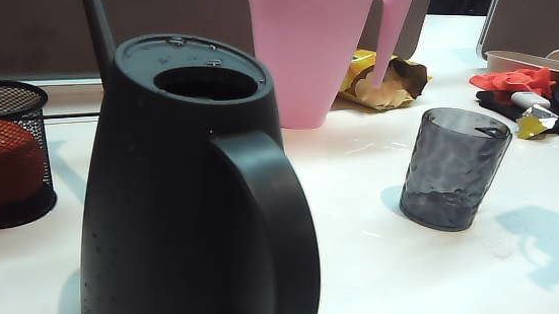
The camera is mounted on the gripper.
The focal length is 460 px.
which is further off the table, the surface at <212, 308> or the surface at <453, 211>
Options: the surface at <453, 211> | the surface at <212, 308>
the surface at <212, 308>
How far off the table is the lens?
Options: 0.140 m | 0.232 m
0.232 m
